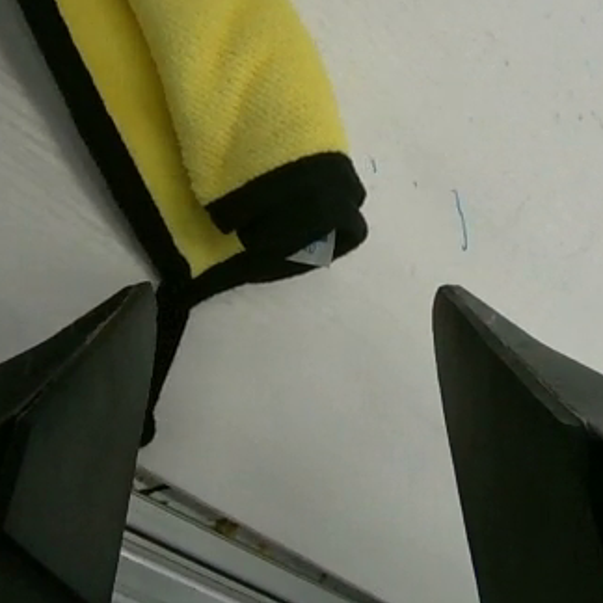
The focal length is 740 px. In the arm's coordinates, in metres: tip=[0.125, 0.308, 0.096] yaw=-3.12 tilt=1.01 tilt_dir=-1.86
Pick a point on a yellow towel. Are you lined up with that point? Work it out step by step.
Yellow towel: at (183, 60)
Going straight down, the gripper lands at: (176, 290)
Error right in the picture: about -0.009 m
Error up in the picture: about 0.062 m
Picture right, in the arm's axes = (cos(yaw), sin(yaw)) = (cos(-3.12), sin(-3.12)) = (-1.000, -0.022)
Picture up, in the arm's axes = (-sin(yaw), cos(yaw)) = (0.022, -1.000)
Move = error right * picture right + error up * picture up = -0.009 * (-1.000, -0.022) + 0.062 * (0.022, -1.000) = (0.010, -0.062) m
New position = tip + move = (0.125, 0.308) + (0.010, -0.062) = (0.135, 0.246) m
Distance to move = sqrt(0.010^2 + (-0.062)^2) = 0.063 m
Lined up (within 0.02 m)? 0.063 >= 0.02, so no
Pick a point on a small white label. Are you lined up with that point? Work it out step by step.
Small white label: at (319, 252)
Going straight down, the gripper lands at: (176, 290)
Error right in the picture: about 0.036 m
Error up in the picture: about 0.011 m
Picture right, in the arm's axes = (cos(yaw), sin(yaw)) = (cos(-3.12), sin(-3.12)) = (-1.000, -0.022)
Picture up, in the arm's axes = (-sin(yaw), cos(yaw)) = (0.022, -1.000)
Move = error right * picture right + error up * picture up = 0.036 * (-1.000, -0.022) + 0.011 * (0.022, -1.000) = (-0.036, -0.012) m
New position = tip + move = (0.125, 0.308) + (-0.036, -0.012) = (0.089, 0.296) m
Distance to move = sqrt((-0.036)^2 + (-0.012)^2) = 0.038 m
Lined up (within 0.02 m)? 0.038 >= 0.02, so no
